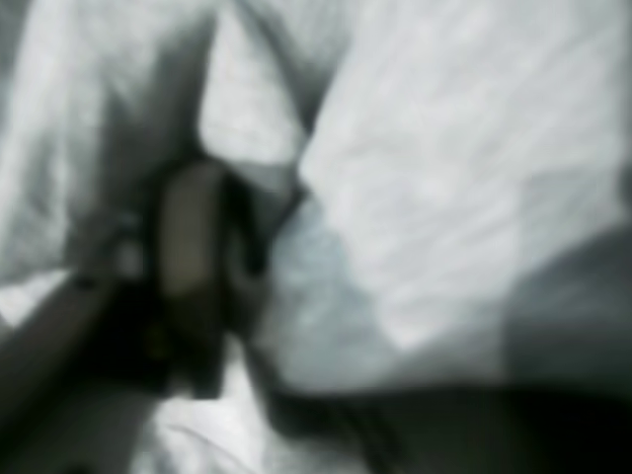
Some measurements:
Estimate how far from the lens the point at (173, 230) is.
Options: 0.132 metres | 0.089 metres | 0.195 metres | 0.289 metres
0.089 metres

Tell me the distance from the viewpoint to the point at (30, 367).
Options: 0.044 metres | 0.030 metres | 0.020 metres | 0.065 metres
0.065 metres

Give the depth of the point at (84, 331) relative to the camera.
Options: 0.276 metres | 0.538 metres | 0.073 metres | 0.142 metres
0.073 metres

